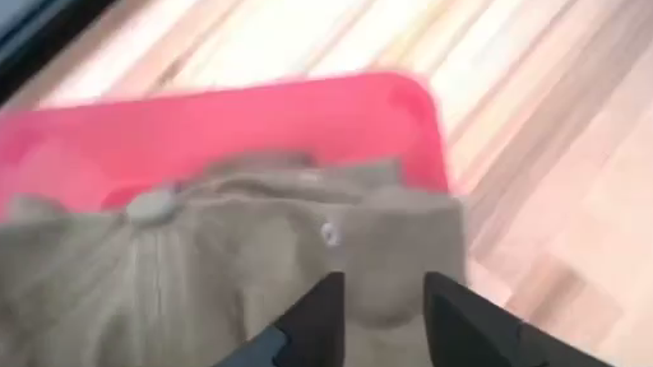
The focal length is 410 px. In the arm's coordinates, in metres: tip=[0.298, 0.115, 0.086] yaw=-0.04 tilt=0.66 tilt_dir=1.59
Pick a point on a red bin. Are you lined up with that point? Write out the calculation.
Red bin: pixel (204, 116)
Going straight down, the gripper lands at: (380, 323)
Error right in the picture ≈ -0.099 m
Error up in the picture ≈ 0.116 m
Picture right, in the arm's axes = (cos(yaw), sin(yaw)) = (cos(-0.04), sin(-0.04)) = (0.999, -0.040)
Picture up, in the arm's axes = (-sin(yaw), cos(yaw)) = (0.040, 0.999)
Move = error right × picture right + error up × picture up = -0.099 × (0.999, -0.040) + 0.116 × (0.040, 0.999) = (-0.094, 0.120) m
New position = tip + move = (0.298, 0.115) + (-0.094, 0.120) = (0.204, 0.235) m
Distance to move = √((-0.094)² + 0.120²) = 0.152 m
Lined up (within 0.02 m)? 0.152 ≥ 0.02, so no
